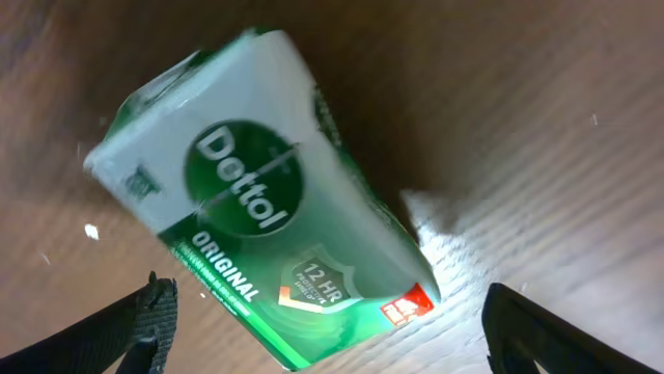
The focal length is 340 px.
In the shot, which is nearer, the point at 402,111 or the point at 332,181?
the point at 332,181

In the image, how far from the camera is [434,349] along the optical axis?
0.13 meters

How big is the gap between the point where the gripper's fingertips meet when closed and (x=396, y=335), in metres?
0.05

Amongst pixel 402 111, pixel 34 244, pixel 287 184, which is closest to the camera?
pixel 287 184

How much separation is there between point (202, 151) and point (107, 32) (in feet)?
0.17

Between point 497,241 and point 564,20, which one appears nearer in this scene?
point 564,20

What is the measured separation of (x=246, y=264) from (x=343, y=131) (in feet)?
0.15

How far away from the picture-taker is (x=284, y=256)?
8.2cm

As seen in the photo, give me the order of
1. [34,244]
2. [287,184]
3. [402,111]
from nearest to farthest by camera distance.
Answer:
[287,184] → [402,111] → [34,244]

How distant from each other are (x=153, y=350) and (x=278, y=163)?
0.06m

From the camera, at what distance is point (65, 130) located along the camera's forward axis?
4.06 inches

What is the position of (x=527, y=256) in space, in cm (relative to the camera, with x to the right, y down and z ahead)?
(6.9, 2.5, 11.6)

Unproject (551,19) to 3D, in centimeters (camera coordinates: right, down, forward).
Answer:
(5.9, -4.4, 8.8)

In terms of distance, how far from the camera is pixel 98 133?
10.3 cm

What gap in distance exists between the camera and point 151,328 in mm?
83

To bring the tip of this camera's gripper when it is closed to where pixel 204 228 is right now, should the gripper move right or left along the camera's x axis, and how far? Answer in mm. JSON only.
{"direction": "left", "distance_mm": 29}

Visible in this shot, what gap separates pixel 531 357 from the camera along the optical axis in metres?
0.07

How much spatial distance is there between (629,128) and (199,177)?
0.12 meters

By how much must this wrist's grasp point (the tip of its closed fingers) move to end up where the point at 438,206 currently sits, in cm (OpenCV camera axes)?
(3.6, -2.8, 1.5)

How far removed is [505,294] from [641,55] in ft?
0.25

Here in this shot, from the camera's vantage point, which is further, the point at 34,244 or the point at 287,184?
the point at 34,244

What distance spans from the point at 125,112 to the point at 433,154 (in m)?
0.08

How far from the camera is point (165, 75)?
0.08 meters

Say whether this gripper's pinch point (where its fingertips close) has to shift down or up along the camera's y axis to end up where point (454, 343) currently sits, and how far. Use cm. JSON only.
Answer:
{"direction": "down", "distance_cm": 2.7}

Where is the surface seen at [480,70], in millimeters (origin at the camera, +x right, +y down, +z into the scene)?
(42, -32, 93)

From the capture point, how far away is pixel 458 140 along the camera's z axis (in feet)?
0.33

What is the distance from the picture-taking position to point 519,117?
0.10 metres
